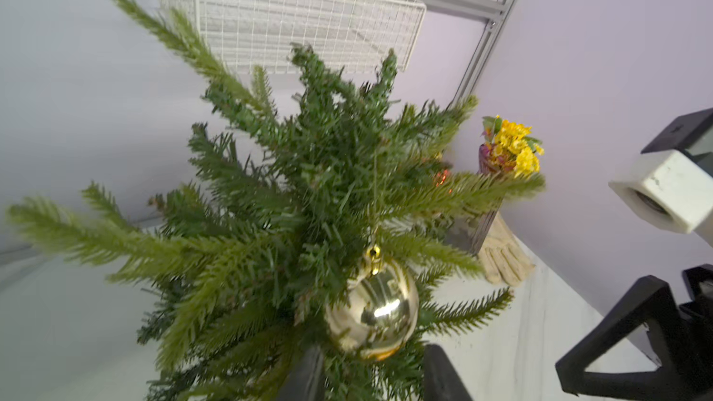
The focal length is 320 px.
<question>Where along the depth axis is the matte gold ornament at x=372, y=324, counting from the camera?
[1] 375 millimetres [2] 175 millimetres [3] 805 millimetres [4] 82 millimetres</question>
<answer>2</answer>
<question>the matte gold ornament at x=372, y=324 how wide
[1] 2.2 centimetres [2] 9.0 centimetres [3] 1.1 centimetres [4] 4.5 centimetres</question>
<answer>4</answer>
